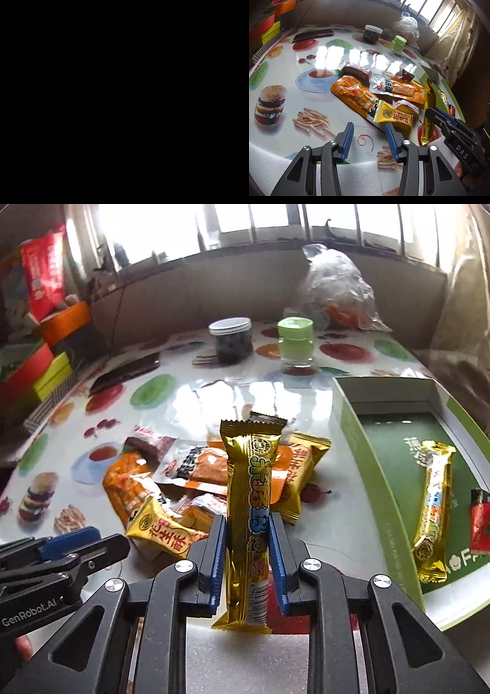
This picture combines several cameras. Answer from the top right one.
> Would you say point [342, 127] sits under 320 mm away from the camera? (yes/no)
yes
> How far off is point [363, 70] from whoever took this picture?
approx. 176 mm
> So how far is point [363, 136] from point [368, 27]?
approx. 350 mm
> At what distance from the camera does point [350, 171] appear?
approx. 94 mm
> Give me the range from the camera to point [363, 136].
approx. 129 mm
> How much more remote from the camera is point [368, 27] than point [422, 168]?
approx. 145 mm
